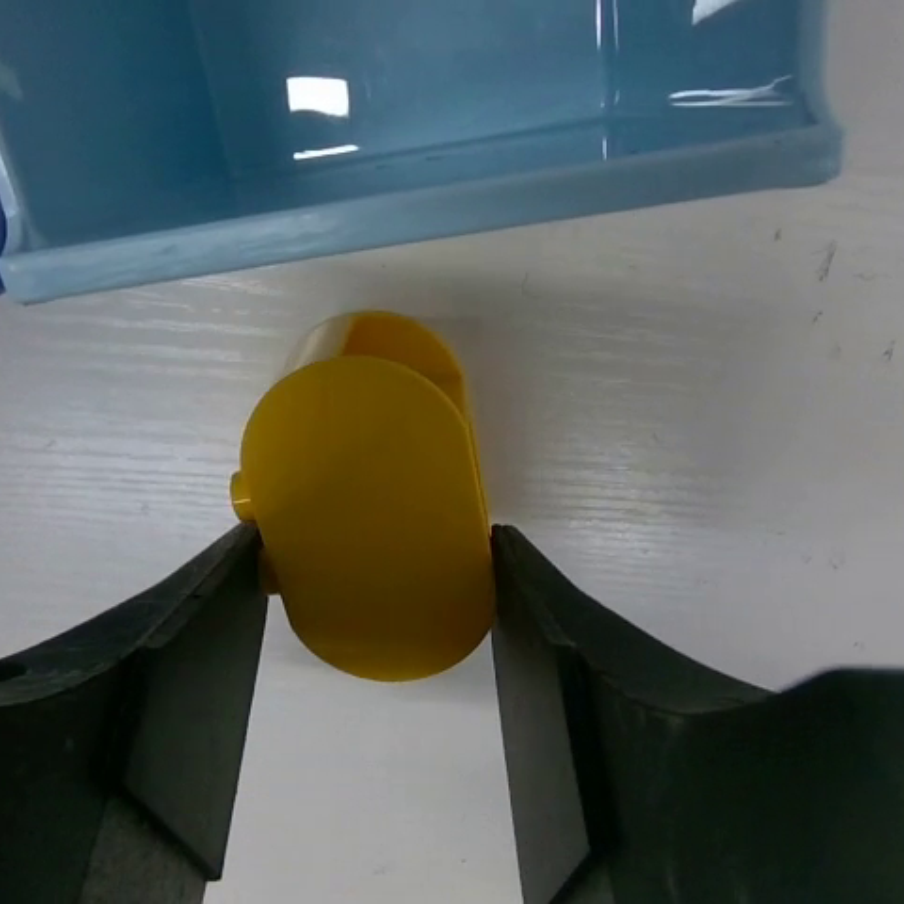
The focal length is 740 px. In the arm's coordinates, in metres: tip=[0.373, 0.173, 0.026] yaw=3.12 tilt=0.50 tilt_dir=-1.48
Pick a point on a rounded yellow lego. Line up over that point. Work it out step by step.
Rounded yellow lego: pixel (358, 481)
Where the gripper would land: (377, 541)
Error right in the image ≈ 0.000 m
Error up in the image ≈ 0.023 m
Image right, in the arm's axes = (cos(yaw), sin(yaw)) = (cos(3.12), sin(3.12)) = (-1.000, 0.022)
Image up, in the arm's axes = (-sin(yaw), cos(yaw)) = (-0.022, -1.000)
Move = error right × image right + error up × image up = 0.000 × (-1.000, 0.022) + 0.023 × (-0.022, -1.000) = (-0.001, -0.023) m
New position = tip + move = (0.373, 0.173) + (-0.001, -0.023) = (0.372, 0.150) m
Length of the move = √((-0.001)² + (-0.023)²) = 0.023 m
Lined up before moving (within 0.02 m)? 0.023 ≥ 0.02, so no
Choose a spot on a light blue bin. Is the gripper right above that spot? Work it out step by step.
Light blue bin: pixel (166, 140)
Where the gripper would land: (377, 541)
Error right in the image ≈ -0.026 m
Error up in the image ≈ 0.074 m
Image right, in the arm's axes = (cos(yaw), sin(yaw)) = (cos(3.12), sin(3.12)) = (-1.000, 0.022)
Image up, in the arm's axes = (-sin(yaw), cos(yaw)) = (-0.022, -1.000)
Move = error right × image right + error up × image up = -0.026 × (-1.000, 0.022) + 0.074 × (-0.022, -1.000) = (0.024, -0.075) m
New position = tip + move = (0.373, 0.173) + (0.024, -0.075) = (0.397, 0.098) m
Length of the move = √(0.024² + (-0.075)²) = 0.079 m
Lined up (within 0.02 m)? 0.079 ≥ 0.02, so no
